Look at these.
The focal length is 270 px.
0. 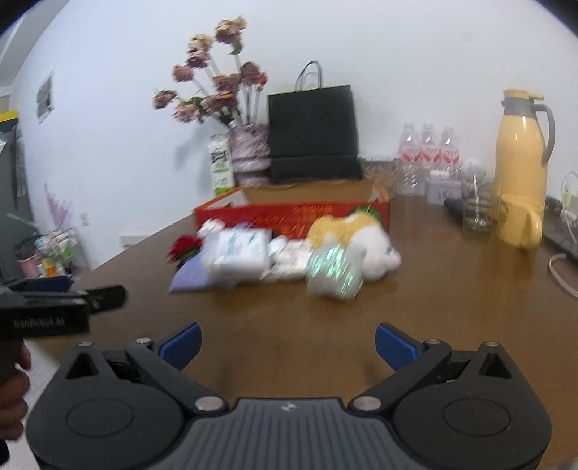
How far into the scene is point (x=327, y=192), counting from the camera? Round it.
60 cm.
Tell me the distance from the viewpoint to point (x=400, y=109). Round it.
66 cm.
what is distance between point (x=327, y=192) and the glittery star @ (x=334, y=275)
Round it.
38 cm.
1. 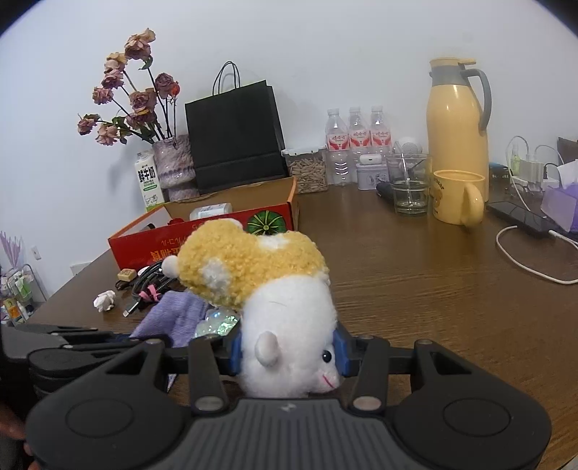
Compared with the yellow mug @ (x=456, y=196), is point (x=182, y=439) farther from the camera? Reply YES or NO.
NO.
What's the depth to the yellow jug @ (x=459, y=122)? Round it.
39 cm.
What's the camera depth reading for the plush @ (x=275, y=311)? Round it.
12 cm.
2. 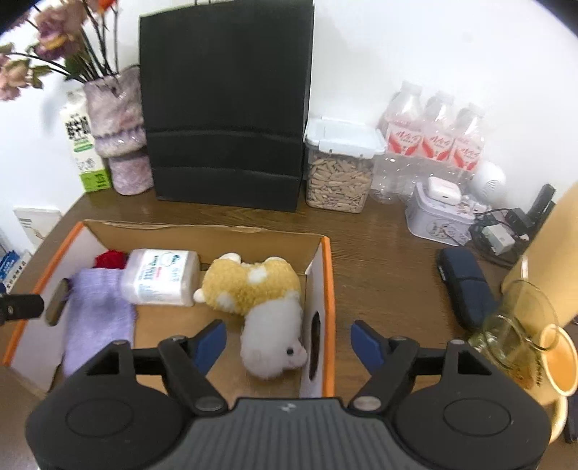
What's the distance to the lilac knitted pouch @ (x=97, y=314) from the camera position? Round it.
26 cm.
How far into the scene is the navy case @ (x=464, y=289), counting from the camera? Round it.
30 cm.
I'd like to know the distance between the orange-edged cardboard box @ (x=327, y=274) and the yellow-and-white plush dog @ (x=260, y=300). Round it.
7 cm.
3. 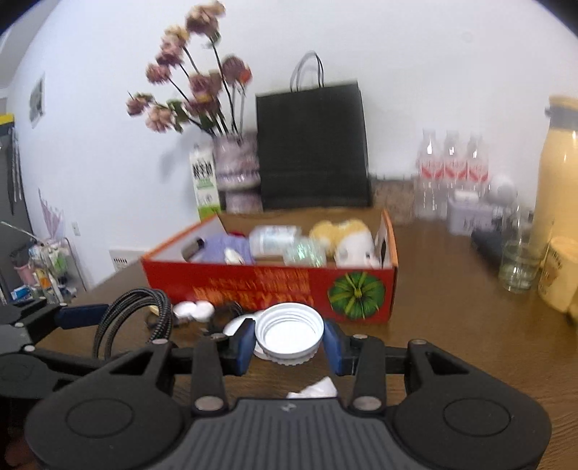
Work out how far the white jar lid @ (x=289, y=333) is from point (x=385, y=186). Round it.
50 cm.
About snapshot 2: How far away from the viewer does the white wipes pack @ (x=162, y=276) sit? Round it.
27 cm.
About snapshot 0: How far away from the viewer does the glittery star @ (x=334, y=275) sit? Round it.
27 cm.
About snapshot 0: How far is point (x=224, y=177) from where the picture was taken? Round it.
85 cm.
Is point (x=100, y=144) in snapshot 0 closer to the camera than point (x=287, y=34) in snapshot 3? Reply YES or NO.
NO.
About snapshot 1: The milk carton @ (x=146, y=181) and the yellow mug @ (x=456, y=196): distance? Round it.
84 cm.
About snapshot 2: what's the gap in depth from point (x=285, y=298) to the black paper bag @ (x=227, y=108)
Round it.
6 cm.
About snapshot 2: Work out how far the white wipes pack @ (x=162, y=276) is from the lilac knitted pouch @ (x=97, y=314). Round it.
10 cm.
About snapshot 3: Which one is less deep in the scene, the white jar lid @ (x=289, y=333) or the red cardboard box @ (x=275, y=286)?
The white jar lid.
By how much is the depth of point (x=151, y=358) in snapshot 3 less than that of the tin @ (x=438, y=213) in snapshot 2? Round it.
29 cm.
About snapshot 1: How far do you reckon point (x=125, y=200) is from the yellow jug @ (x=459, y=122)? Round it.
110 cm.
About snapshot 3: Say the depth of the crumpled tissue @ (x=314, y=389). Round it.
20 cm.
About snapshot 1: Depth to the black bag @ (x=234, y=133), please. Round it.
65 cm.
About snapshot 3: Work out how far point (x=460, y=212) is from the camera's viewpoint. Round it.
49 cm.
